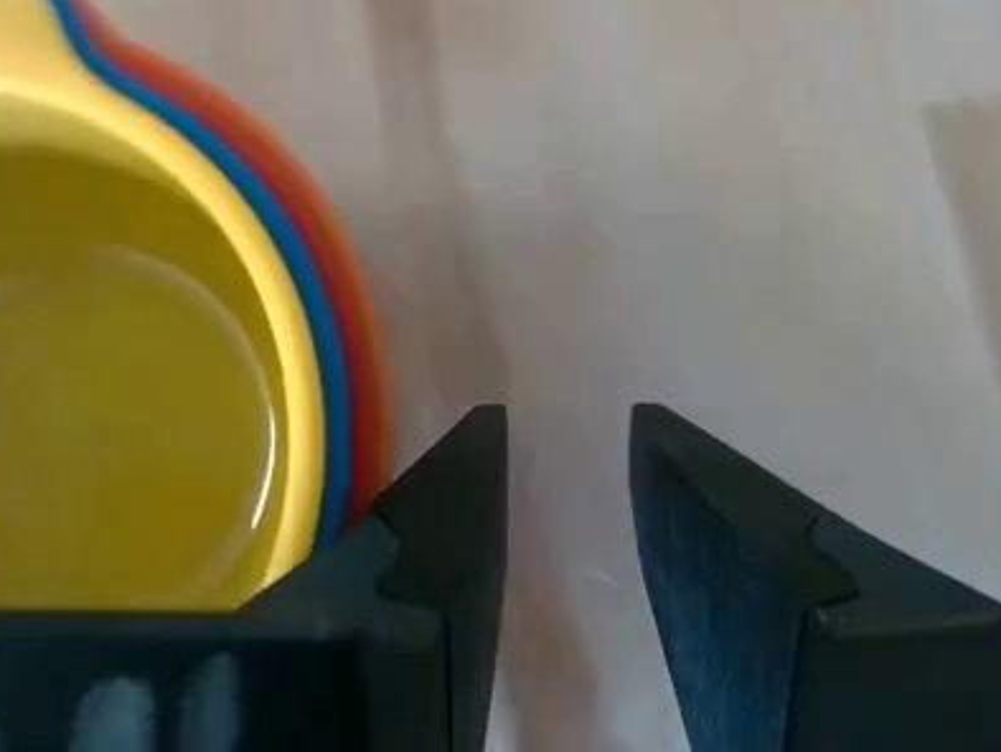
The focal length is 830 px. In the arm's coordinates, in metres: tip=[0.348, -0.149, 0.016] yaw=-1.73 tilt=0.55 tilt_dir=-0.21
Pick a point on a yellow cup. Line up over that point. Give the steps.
Yellow cup: at (1, 384)
Going straight down, the gripper lands at: (558, 449)
Error right in the picture ≈ -0.082 m
Error up in the picture ≈ 0.009 m
Picture right, in the arm's axes = (cos(yaw), sin(yaw)) = (cos(-1.73), sin(-1.73)) = (-0.159, -0.987)
Picture up, in the arm's axes = (-sin(yaw), cos(yaw)) = (0.987, -0.159)
Move = error right * picture right + error up * picture up = -0.082 * (-0.159, -0.987) + 0.009 * (0.987, -0.159) = (0.022, 0.080) m
Target = tip + move = (0.348, -0.149) + (0.022, 0.080) = (0.370, -0.069) m
Length of the move = sqrt(0.022^2 + 0.080^2) = 0.083 m
Lined up to begin with (within 0.02 m)? 0.083 >= 0.02, so no
